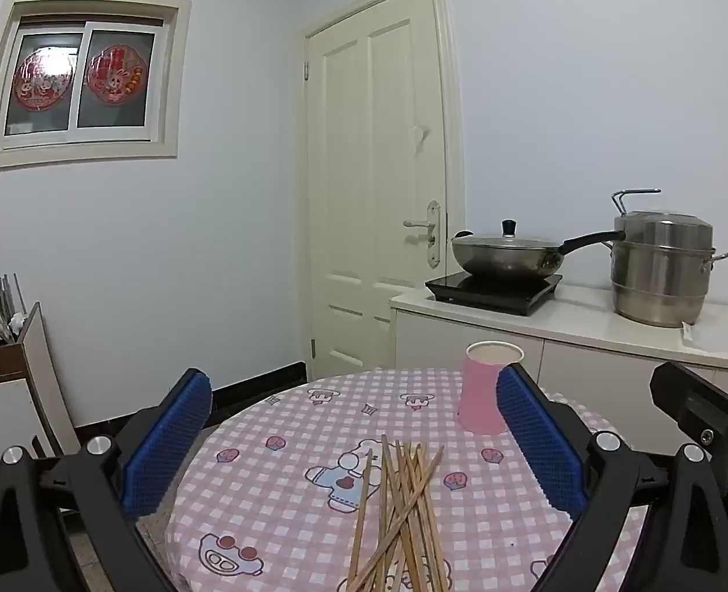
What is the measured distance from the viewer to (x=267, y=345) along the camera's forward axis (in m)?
1.894

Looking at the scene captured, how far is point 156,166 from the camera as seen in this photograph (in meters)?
1.310

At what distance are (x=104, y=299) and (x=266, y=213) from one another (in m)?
0.921

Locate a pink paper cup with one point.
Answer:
(486,389)

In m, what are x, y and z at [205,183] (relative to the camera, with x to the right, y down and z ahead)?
(-0.745, -0.516, 1.498)

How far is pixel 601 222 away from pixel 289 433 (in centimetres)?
101.2

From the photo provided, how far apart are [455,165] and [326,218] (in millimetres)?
754

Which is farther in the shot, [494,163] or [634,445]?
[494,163]

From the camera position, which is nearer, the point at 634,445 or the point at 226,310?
the point at 634,445

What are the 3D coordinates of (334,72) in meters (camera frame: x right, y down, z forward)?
(-0.142, -1.094, 1.508)

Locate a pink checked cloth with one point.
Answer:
(284, 490)

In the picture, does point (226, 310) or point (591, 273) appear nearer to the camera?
point (591, 273)

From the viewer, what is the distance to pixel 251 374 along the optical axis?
1849 mm

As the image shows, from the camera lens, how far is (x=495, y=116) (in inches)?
41.44

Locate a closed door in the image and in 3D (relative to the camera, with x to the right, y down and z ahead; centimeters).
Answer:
(382, 190), at (7.8, -44.5, 146.1)

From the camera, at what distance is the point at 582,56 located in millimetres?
779

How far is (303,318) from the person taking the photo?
78.94 inches

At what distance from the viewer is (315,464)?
1.283 ft

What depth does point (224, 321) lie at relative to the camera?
66.49 inches

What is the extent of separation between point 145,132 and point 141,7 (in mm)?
665
